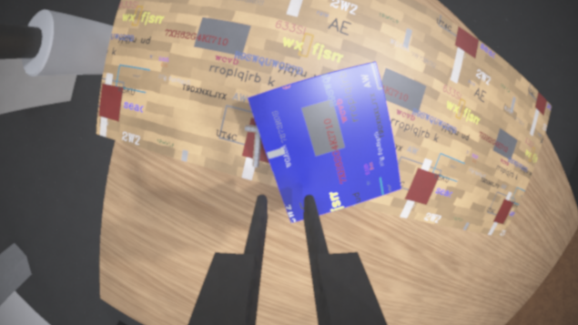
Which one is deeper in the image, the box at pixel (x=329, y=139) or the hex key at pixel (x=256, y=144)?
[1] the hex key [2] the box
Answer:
[1]
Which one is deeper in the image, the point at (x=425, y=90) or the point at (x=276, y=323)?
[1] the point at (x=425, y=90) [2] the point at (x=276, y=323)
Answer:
[2]
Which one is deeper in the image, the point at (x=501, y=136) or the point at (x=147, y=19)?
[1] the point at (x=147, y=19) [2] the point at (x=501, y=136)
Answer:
[2]
